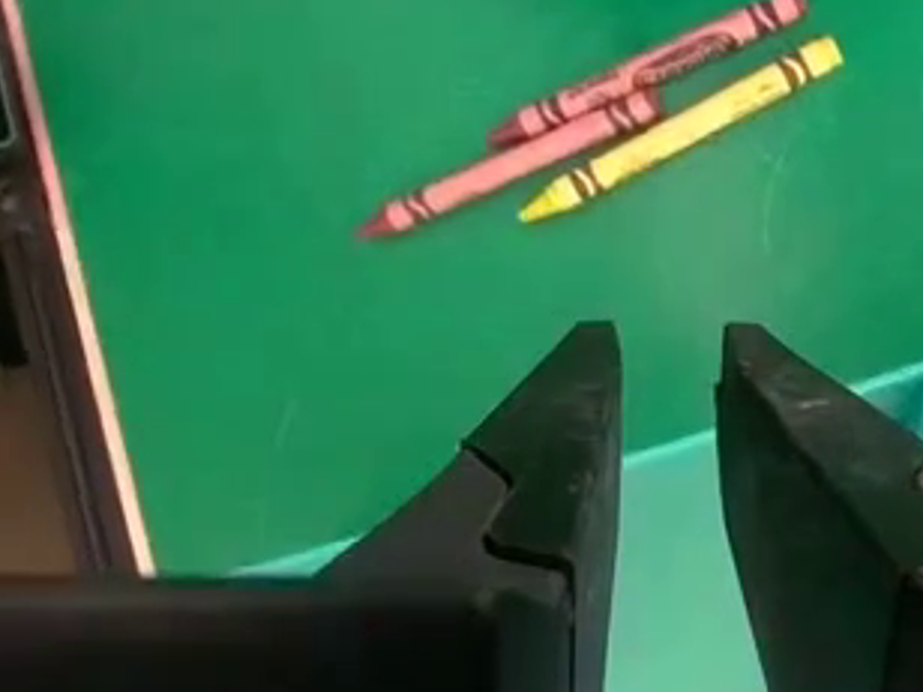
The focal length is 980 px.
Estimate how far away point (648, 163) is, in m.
0.253
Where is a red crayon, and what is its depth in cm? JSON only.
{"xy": [774, 10], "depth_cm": 24.9}
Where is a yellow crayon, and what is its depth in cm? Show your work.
Position in the image: (816, 58)
Edge pixels: (520, 217), (837, 47)
Size in pixels = sqrt((837 - 520)^2 + (217 - 47)^2) = 360 px
Actual size ≈ 9.2 cm
Distance from the camera = focal length * actual size / size in pixels = 980 * 9.2 / 360 = 25.0 cm
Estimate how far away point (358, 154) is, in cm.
27.7
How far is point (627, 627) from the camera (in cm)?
24.1
